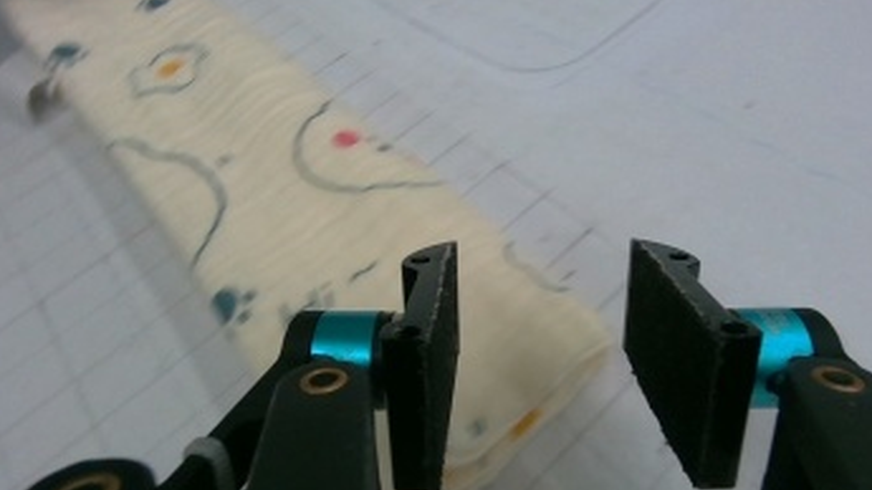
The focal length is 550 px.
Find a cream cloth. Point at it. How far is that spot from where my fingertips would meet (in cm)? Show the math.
Where the fingertips would meet: at (530, 299), depth: about 11.2 cm
Cream cloth: at (296, 208), depth: about 16.3 cm
Ahead = object depth - fingertip depth = 16.3 - 11.2 = 5.1 cm
Right of the fingertips: about -6.5 cm
Down from the fingertips: about -2.4 cm
Straight-line distance = sqrt(ahead^2 + right^2 + down^2) = sqrt(5.1^2 + (-6.5)^2 + (-2.4)^2) = 8.6 cm
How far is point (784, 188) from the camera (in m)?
0.16
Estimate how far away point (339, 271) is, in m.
0.14
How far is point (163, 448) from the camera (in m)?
0.15
